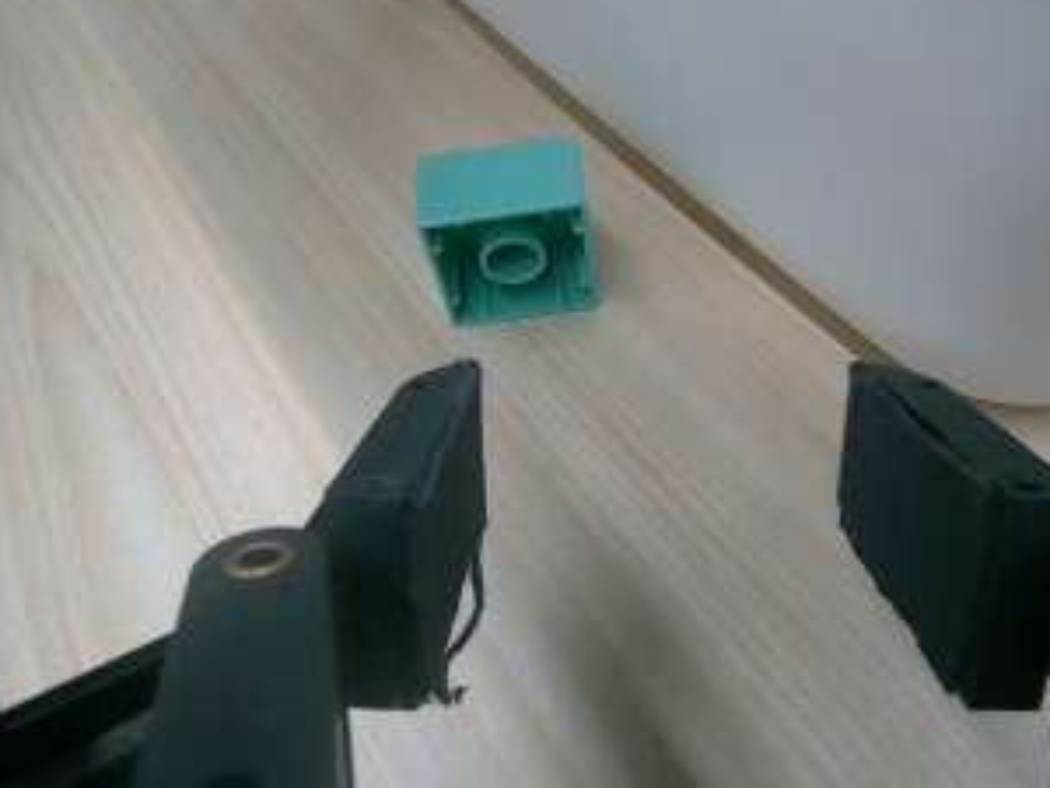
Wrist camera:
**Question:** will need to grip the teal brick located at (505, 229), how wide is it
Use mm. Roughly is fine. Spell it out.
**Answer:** thirty-one millimetres

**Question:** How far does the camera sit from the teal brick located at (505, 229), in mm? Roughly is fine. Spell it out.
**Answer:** one hundred forty-eight millimetres

